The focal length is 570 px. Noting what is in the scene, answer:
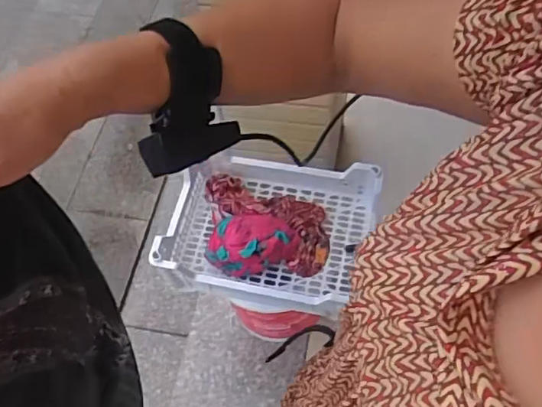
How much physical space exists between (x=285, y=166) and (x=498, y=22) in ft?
2.870

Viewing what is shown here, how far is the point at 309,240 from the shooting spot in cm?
119.3

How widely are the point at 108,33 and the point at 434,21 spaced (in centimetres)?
200.2

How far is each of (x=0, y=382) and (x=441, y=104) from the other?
0.370 meters

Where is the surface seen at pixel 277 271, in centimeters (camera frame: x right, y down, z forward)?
(1.4, 14.1, 118.0)

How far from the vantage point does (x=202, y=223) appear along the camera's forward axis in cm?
120.3

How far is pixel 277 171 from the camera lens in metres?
1.187

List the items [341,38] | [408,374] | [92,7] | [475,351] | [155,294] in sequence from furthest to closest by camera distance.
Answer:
[92,7] > [155,294] > [341,38] > [408,374] > [475,351]

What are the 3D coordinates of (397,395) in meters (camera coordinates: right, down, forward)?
(0.068, 0.104, 0.309)

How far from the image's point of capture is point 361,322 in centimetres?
34.9

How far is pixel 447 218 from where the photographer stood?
1.015ft

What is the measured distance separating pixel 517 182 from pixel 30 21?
257.8cm

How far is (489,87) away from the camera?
1.034ft

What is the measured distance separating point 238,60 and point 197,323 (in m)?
1.332

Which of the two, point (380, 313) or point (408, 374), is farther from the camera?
point (380, 313)

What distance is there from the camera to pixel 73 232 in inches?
17.43

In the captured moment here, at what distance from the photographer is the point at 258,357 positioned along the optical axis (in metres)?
1.528

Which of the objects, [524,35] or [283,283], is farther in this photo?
[283,283]

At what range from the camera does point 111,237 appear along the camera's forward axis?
6.389ft

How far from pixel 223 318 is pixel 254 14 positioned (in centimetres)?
129.5

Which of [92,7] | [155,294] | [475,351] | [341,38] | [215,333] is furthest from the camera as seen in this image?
[92,7]

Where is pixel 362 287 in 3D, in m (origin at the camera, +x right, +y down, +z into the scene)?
(0.056, 0.051, 0.350)

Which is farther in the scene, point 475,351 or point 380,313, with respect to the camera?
point 380,313
